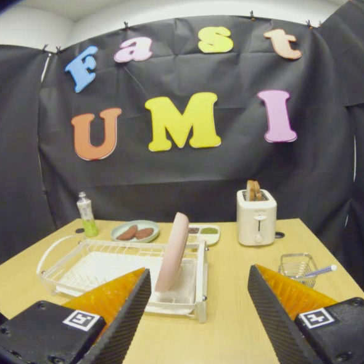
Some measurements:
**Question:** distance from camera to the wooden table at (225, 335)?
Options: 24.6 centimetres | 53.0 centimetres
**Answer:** 24.6 centimetres

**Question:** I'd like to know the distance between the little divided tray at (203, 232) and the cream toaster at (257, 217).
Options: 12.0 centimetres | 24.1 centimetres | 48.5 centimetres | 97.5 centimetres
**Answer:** 24.1 centimetres

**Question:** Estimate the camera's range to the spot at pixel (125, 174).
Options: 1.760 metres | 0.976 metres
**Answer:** 0.976 metres

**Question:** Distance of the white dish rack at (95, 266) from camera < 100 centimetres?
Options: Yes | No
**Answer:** Yes

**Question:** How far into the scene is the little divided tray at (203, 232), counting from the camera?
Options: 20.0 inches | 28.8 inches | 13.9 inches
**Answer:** 28.8 inches

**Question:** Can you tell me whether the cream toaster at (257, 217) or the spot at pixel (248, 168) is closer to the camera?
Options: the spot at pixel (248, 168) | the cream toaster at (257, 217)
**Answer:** the cream toaster at (257, 217)

